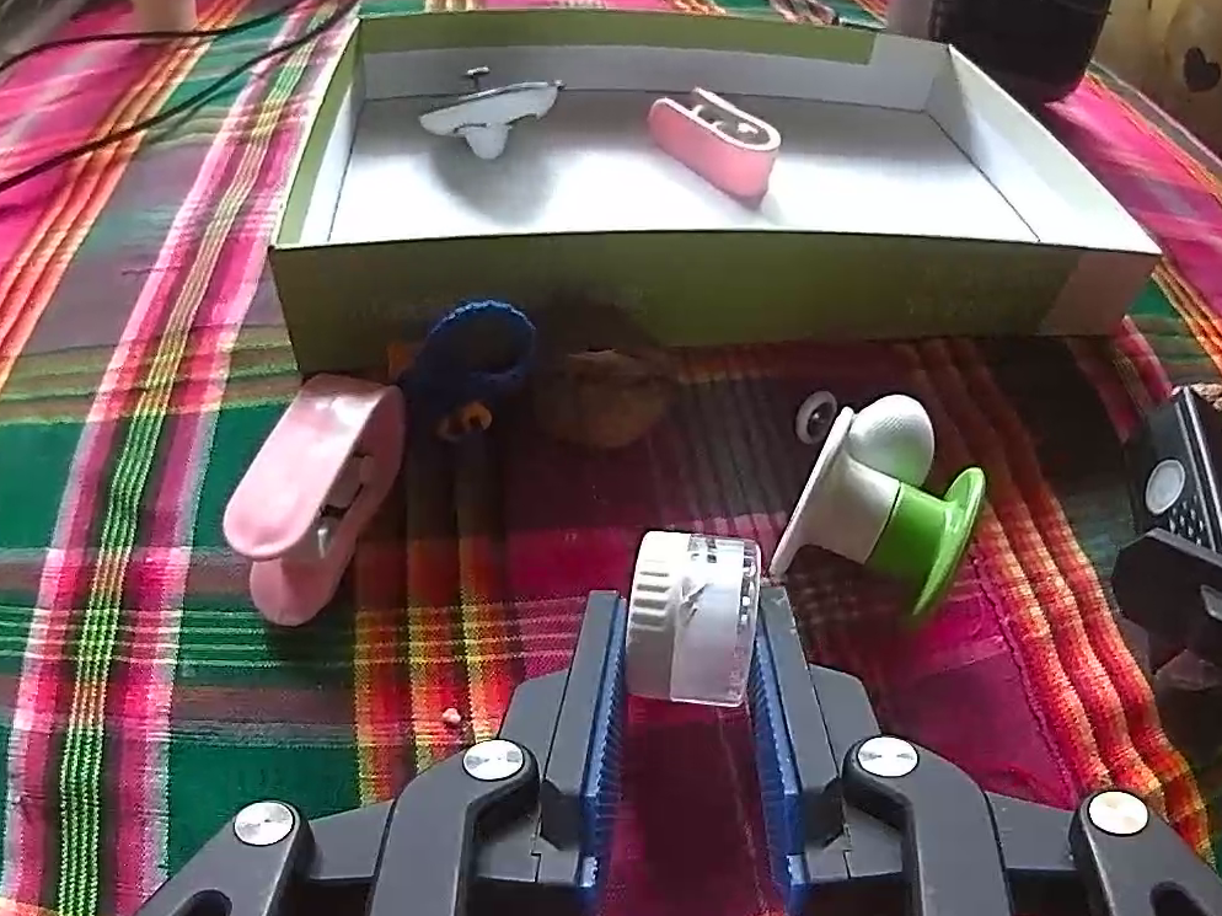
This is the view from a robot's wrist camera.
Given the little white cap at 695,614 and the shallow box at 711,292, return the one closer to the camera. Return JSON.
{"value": "little white cap"}
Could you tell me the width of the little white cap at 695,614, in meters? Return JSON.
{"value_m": 0.018}
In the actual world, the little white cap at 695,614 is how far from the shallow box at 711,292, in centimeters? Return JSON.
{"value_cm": 8.4}
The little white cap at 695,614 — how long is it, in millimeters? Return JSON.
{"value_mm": 26}
